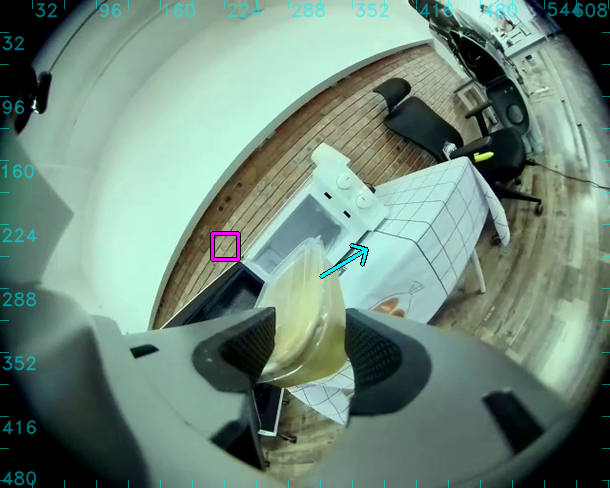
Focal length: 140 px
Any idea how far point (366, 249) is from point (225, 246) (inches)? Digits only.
34.5
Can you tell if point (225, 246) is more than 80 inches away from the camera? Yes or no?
no
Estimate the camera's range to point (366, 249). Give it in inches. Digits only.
15.7
